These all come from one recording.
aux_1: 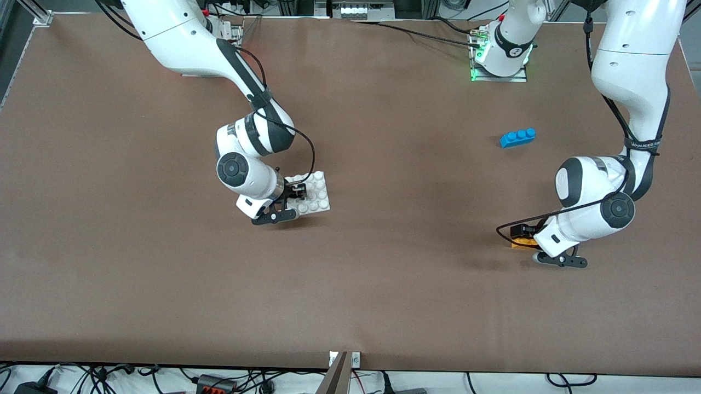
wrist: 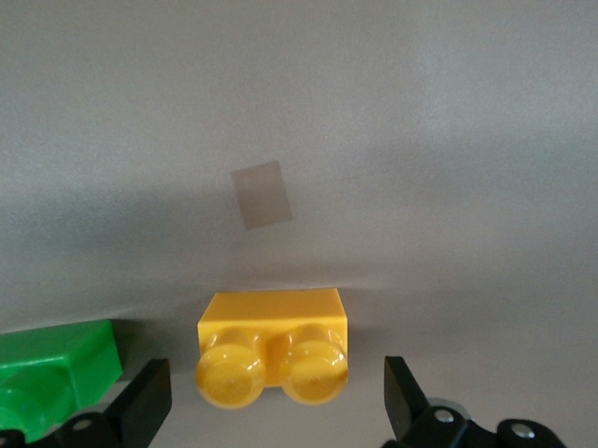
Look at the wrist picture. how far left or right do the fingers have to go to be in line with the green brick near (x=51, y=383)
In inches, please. 3.5 inches to the left
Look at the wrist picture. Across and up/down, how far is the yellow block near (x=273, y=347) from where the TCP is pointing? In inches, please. 0.1 inches to the left and 0.6 inches up
